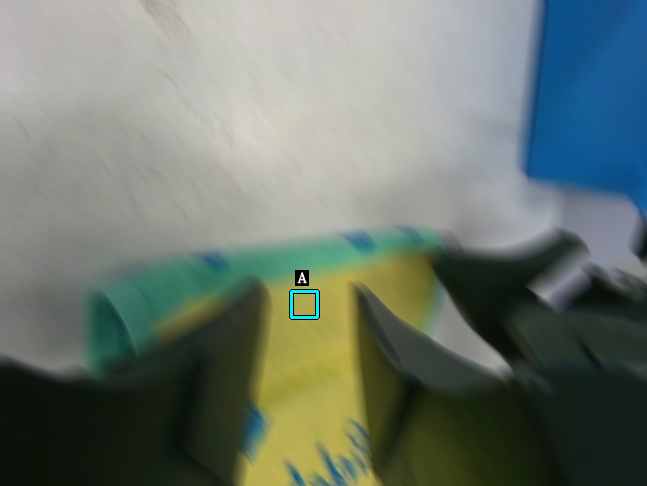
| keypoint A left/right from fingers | Left 0.2 inches. |
